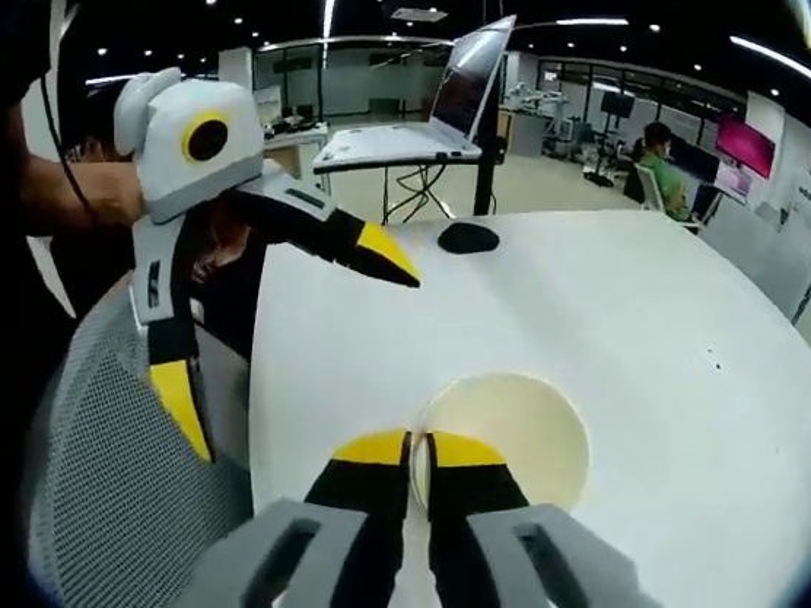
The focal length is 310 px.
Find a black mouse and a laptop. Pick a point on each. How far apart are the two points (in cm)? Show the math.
Black mouse: at (466, 238), depth ≈ 50.8 cm
Laptop: at (466, 89), depth ≈ 47.3 cm
Gap across the image ≈ 27.5 cm
Depth gap = 50.8 - 47.3 = 3.5 cm
Distance = √(gap across the image² + depth gap²) = √(27.5² + 3.5²) = 27.7 cm
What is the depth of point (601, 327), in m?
0.366
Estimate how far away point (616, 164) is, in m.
3.629
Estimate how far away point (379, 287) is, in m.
0.422
